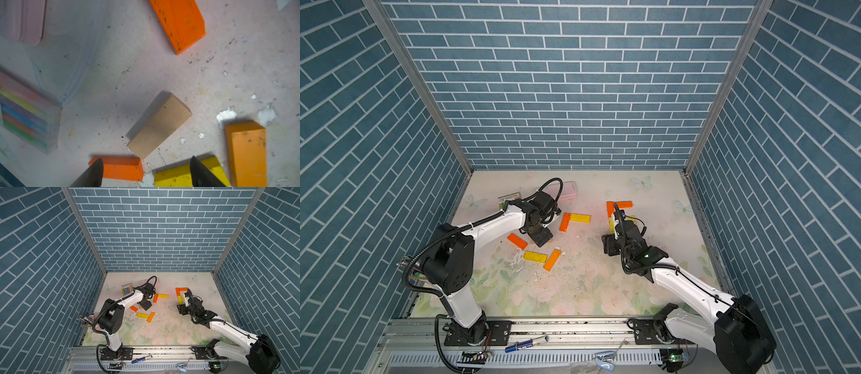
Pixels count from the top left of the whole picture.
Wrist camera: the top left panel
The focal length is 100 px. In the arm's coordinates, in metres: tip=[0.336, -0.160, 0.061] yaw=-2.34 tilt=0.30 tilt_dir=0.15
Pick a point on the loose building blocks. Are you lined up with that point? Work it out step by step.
Loose building blocks: pixel (121, 168)
Where the gripper would land: (153, 135)
Error right in the picture ~ -0.048 m
Error up in the picture ~ -0.062 m
Picture right, in the arm's axes = (cos(yaw), sin(yaw)) = (cos(-2.34), sin(-2.34)) = (-0.696, -0.718)
Picture up, in the arm's axes = (-sin(yaw), cos(yaw)) = (0.718, -0.696)
Move = error right * picture right + error up * picture up = -0.048 * (-0.696, -0.718) + (-0.062) * (0.718, -0.696) = (-0.011, 0.078) m
Target = tip + move = (0.336, -0.160) + (-0.011, 0.078) = (0.325, -0.082) m
Length of the move = sqrt((-0.011)**2 + 0.078**2) = 0.079 m
Lined up (within 0.02 m)? 0.079 >= 0.02, so no
